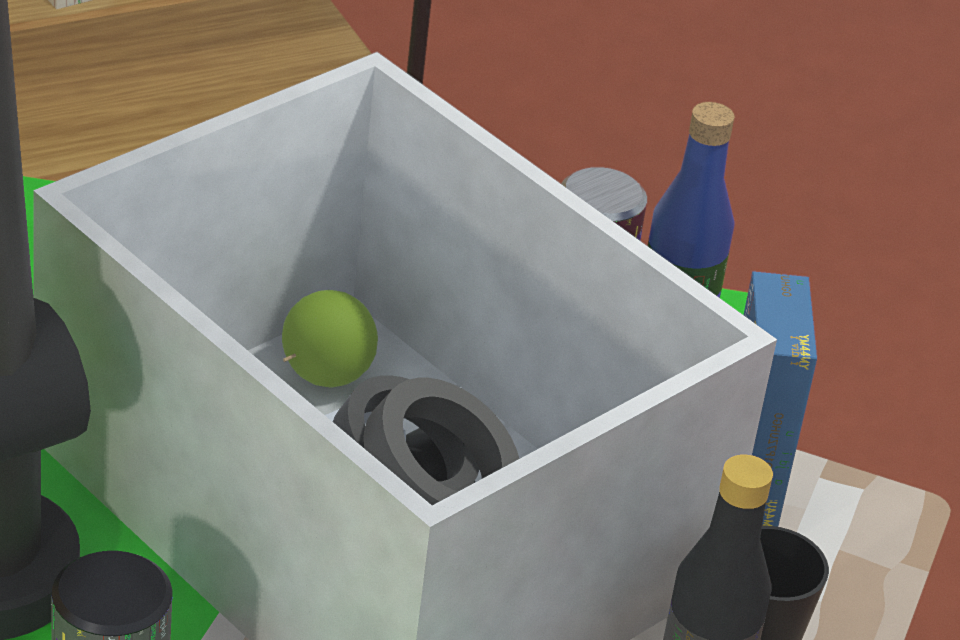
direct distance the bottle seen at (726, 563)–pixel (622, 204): 0.4 meters
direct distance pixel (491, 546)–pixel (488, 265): 0.3 meters
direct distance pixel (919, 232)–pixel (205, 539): 1.9 meters
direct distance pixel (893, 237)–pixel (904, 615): 1.7 meters
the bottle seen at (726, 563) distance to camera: 1.7 meters
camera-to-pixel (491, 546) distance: 1.7 meters
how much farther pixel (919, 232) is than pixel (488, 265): 1.6 meters
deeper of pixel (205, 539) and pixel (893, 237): Pixel (893, 237)
